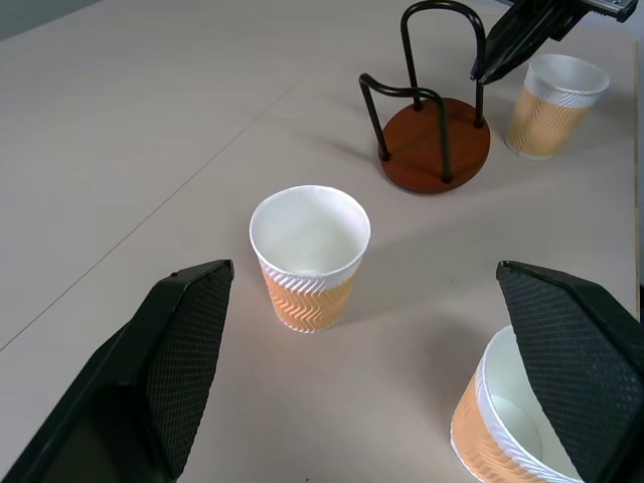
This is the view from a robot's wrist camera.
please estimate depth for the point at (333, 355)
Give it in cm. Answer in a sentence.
It's roughly 27.8 cm from the lens.
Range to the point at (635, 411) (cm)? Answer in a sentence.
It's roughly 5.9 cm from the lens.
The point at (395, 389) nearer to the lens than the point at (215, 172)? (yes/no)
yes
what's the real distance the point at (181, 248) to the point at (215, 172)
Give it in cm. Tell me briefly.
9.5 cm
